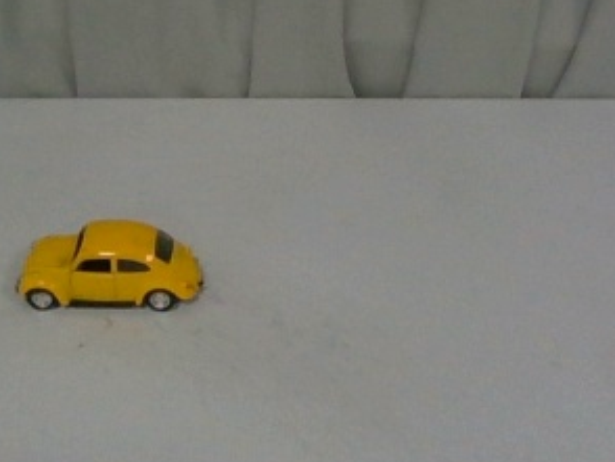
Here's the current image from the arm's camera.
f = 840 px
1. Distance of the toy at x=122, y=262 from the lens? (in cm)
Close to 45.8 centimeters.
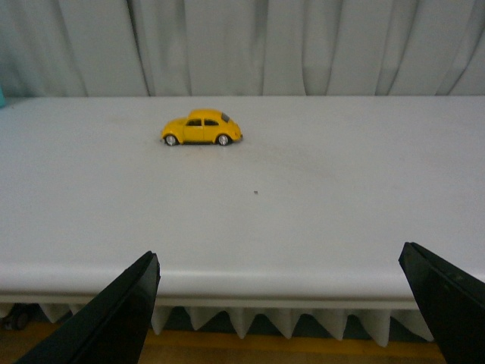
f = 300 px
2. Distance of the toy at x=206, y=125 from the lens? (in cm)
Close to 47.4 centimeters.
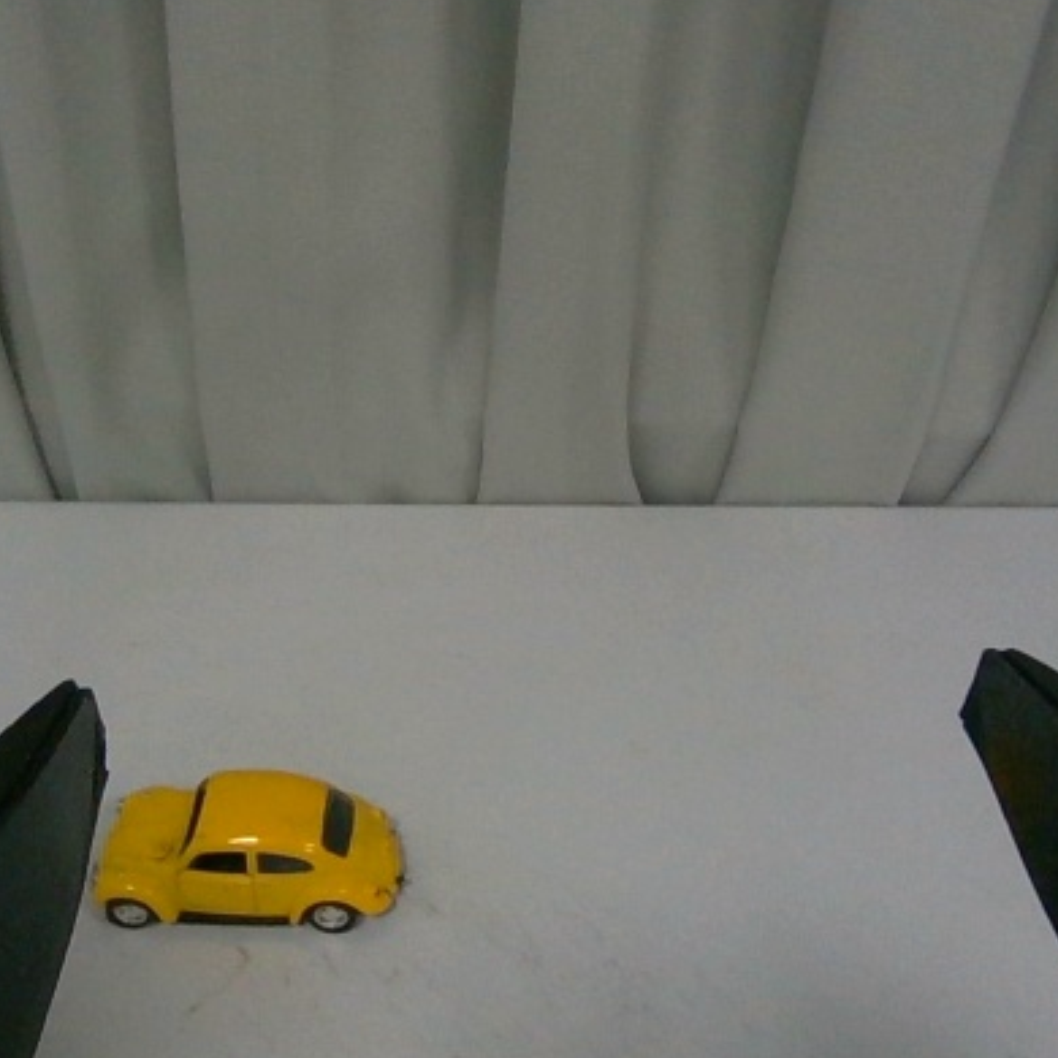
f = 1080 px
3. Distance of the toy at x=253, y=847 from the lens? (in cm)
Close to 35.9 centimeters.
